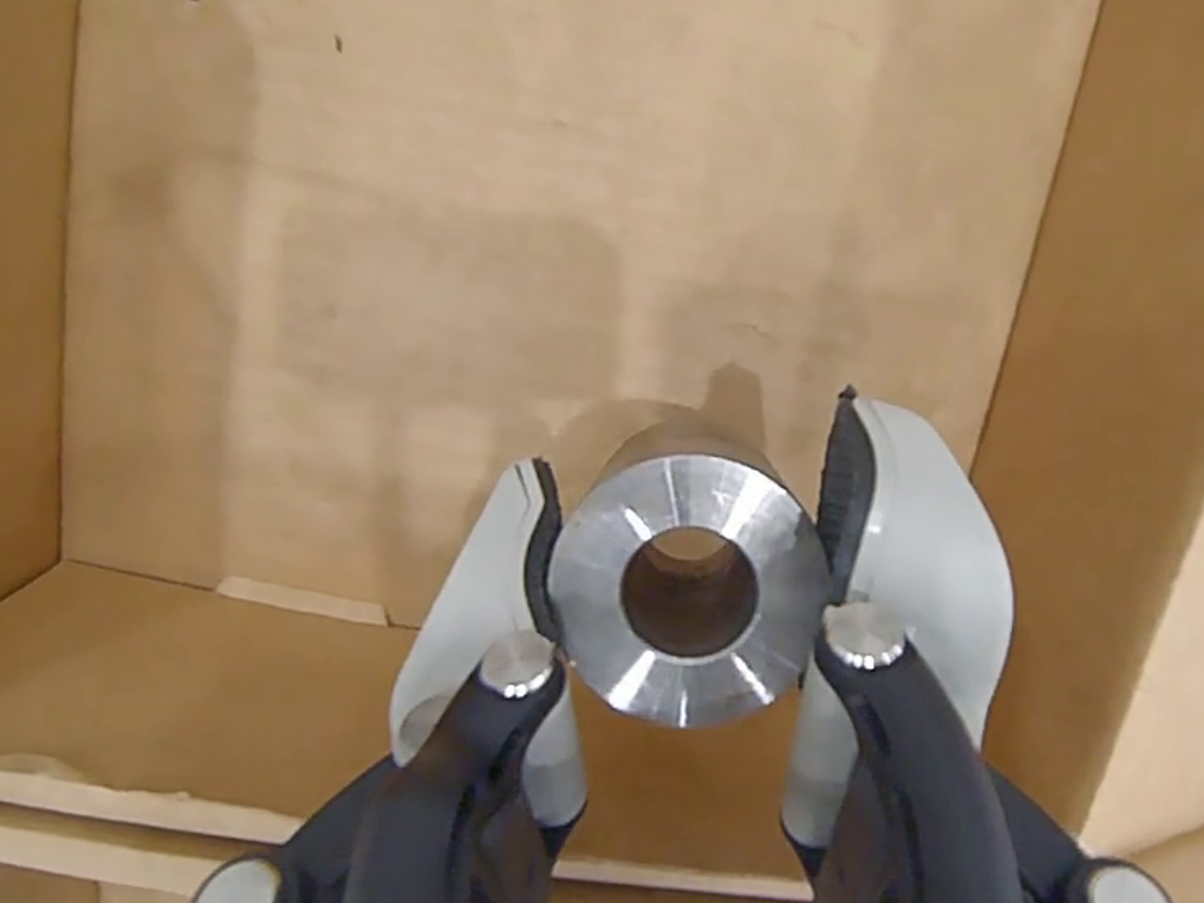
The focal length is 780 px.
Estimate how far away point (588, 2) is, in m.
0.152
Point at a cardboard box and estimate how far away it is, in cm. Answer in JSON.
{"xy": [516, 46], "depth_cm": 15.3}
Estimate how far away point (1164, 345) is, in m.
0.133
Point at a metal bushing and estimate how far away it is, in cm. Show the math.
Pixel: (677, 503)
Edges: (687, 453), (687, 728)
Span in the image = 728 - 453 = 275 px
Physical span ≈ 3.8 cm
Depth = focal length × physical span / span in the image = 780 × 3.8 / 275 = 10.8 cm
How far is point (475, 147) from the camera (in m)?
0.157
